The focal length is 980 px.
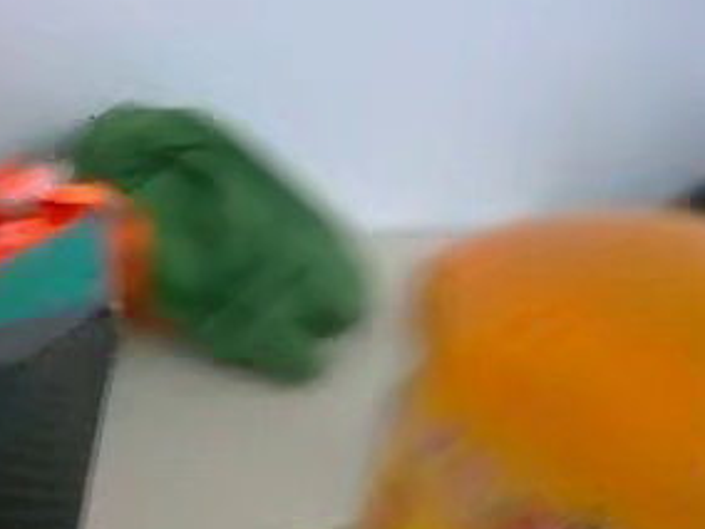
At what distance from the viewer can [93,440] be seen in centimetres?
9.5

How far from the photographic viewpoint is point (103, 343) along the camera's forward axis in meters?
0.099

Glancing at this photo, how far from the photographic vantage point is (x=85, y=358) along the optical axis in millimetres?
93

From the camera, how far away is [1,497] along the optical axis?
7.0cm

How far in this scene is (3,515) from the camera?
0.233ft
